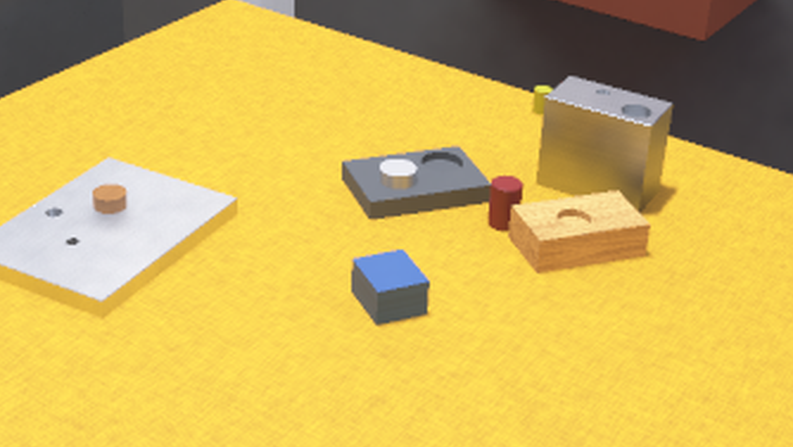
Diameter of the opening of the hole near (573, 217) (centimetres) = 2.5
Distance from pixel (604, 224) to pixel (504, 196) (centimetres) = 7.4
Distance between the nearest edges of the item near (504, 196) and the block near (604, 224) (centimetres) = 0.7
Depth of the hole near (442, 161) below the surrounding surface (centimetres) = 0.7
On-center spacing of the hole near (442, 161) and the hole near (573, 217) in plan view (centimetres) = 13.1
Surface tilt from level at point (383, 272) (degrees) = 1
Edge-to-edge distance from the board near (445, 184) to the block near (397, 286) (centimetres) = 8.2
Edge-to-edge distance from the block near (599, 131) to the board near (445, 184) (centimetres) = 4.5
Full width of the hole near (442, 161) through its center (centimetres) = 3.2
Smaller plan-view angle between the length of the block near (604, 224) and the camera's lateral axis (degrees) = 20
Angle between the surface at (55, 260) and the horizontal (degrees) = 0
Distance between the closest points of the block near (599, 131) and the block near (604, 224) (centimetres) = 1.9
